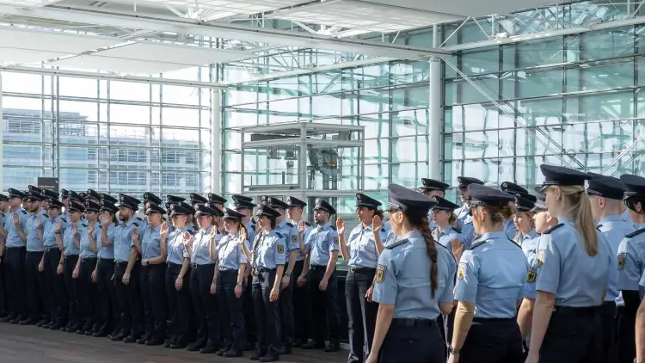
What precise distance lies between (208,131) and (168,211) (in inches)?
666

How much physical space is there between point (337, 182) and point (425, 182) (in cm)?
940

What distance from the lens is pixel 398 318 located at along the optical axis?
4.76m

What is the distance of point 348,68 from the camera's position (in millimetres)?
25776

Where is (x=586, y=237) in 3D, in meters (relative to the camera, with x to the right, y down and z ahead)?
(1.14, 0.25, 4.77)

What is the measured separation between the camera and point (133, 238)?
38.0ft

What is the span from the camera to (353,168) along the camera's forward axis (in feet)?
82.5

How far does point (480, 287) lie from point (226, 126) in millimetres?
24012

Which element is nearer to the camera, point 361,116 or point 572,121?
point 572,121

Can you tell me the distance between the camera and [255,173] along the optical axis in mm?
19140

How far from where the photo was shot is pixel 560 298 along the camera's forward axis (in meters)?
4.79

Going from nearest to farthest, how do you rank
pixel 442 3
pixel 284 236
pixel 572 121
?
1. pixel 284 236
2. pixel 442 3
3. pixel 572 121

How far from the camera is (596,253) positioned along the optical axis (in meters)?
4.76

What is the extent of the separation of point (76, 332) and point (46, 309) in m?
1.04

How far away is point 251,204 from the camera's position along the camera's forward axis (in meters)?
11.6

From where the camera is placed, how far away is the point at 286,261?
10.3 meters

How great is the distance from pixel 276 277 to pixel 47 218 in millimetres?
4056

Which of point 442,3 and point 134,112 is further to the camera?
point 134,112

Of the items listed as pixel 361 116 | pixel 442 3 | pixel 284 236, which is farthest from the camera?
pixel 361 116

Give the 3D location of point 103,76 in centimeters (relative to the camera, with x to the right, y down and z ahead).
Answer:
(-515, -248, 2524)

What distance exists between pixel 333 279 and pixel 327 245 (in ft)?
1.29

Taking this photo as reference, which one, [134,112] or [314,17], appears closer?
[314,17]

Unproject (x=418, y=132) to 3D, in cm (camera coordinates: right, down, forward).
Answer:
(207, -105, 2402)
